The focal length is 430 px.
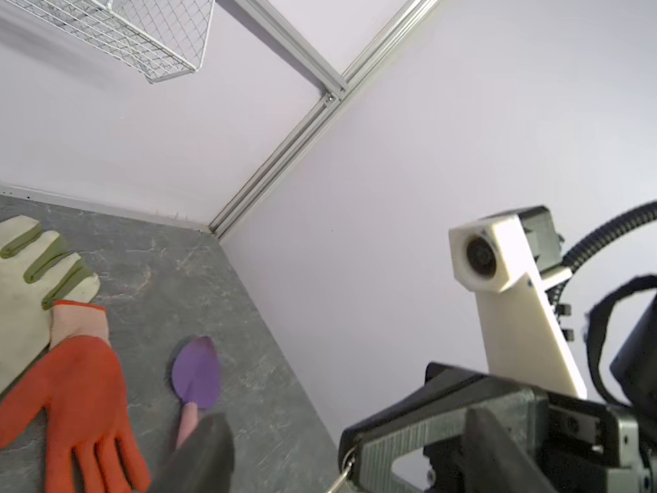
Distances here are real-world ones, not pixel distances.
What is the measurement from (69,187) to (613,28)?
35.52 inches

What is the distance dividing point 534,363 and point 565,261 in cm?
5.0

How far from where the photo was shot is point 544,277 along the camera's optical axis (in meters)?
0.209

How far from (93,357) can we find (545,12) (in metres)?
0.842

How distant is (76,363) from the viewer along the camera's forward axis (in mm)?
468

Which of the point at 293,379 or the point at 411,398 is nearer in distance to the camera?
the point at 411,398

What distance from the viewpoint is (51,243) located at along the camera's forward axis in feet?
1.807

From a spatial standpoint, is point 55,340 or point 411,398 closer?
point 411,398

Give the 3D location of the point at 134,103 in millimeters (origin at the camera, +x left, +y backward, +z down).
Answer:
(285, -625, -198)

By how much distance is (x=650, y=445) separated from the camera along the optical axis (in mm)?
224

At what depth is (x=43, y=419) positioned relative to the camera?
43.2cm

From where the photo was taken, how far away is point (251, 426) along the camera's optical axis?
63.5 centimetres

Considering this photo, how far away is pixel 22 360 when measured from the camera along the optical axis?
443 millimetres

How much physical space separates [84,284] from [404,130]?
0.577m

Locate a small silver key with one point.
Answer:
(334,487)

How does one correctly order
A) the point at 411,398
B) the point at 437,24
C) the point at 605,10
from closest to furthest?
the point at 411,398
the point at 605,10
the point at 437,24

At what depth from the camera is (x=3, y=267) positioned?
48.1 centimetres

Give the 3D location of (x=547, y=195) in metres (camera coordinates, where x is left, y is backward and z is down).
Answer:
(-0.363, -0.701, -0.082)
